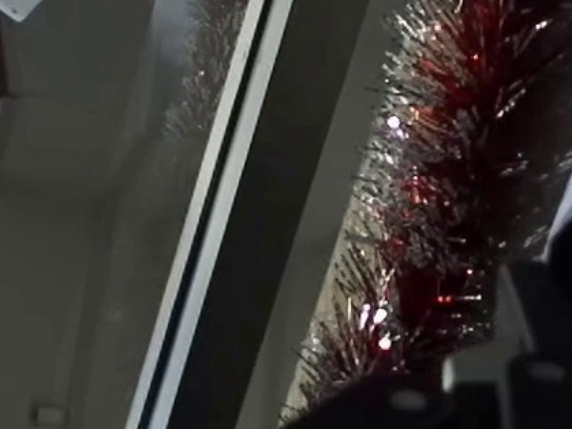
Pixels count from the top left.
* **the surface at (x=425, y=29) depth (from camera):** 0.406 m.
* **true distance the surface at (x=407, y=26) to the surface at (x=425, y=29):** 0.017 m.
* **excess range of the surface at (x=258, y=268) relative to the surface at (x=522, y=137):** 0.236 m.
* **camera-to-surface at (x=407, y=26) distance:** 0.422 m.
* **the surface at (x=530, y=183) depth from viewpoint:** 0.399 m.
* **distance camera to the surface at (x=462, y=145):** 0.399 m.
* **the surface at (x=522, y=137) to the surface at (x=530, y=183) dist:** 0.020 m.
